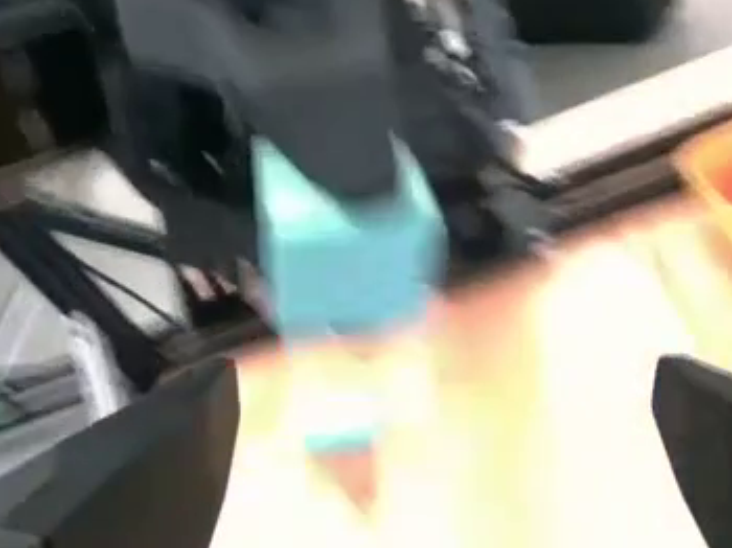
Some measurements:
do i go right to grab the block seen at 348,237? No
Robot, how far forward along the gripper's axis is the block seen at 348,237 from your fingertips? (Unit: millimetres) 25 millimetres
